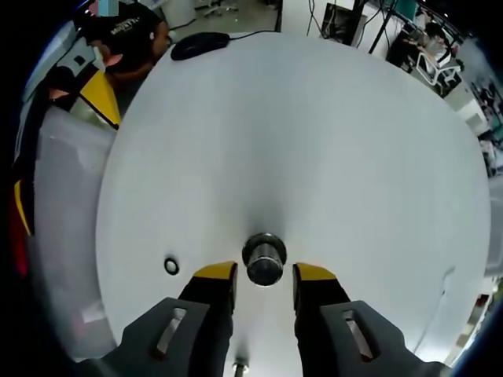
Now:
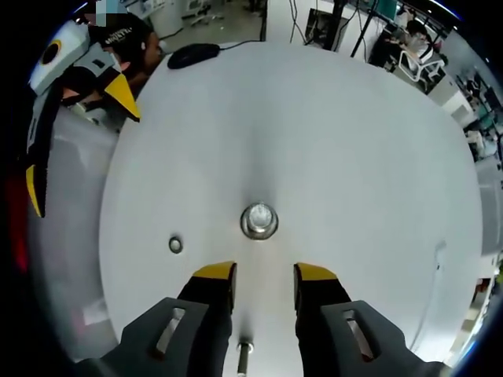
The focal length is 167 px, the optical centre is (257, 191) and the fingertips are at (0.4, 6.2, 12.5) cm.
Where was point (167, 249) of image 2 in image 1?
[162, 268]
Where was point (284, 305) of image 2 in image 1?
[283, 317]
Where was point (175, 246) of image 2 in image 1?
[171, 267]
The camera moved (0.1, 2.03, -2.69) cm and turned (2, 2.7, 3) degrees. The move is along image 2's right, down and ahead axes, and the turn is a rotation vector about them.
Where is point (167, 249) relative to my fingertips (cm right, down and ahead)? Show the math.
In image 1: (162, 268)
Lens distortion: too large to triangulate
Estimated depth ≈ 16.2 cm
Right of the camera ≈ -10.3 cm
Down from the camera ≈ 6.6 cm
Offset = (right, down, depth) - fingertips = (-10.3, 6.6, 16.2) - (0.4, 6.2, 12.5) = (-10.7, 0.4, 3.7) cm
Between the fingers? no
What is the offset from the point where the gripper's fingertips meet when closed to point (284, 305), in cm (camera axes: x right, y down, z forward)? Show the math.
In image 1: (283, 317)
Lens distortion: too large to triangulate
Estimated depth ≈ 14.7 cm
Right of the camera ≈ 2.9 cm
Down from the camera ≈ 12.3 cm
Offset = (right, down, depth) - fingertips = (2.9, 12.3, 14.7) - (0.4, 6.2, 12.5) = (2.5, 6.1, 2.2) cm
Between the fingers? no
